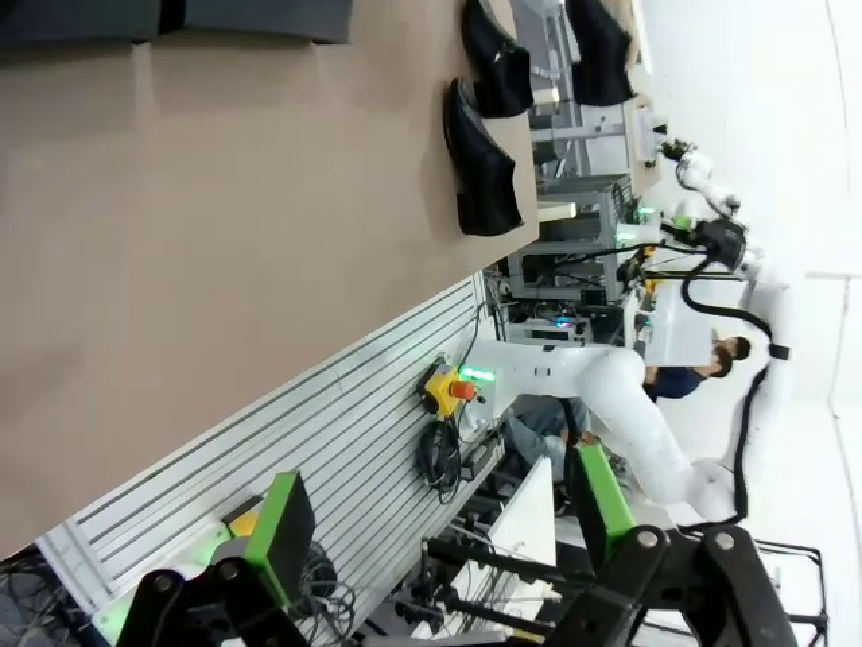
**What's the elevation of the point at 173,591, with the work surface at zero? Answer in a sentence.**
It's 0.331 m up.

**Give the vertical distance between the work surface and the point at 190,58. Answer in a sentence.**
It's 0.000 m up.

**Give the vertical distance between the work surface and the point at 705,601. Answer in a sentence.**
Its height is 0.433 m.

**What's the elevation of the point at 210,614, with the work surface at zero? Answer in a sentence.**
Its height is 0.338 m.

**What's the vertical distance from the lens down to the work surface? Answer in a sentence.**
It's 0.423 m up.

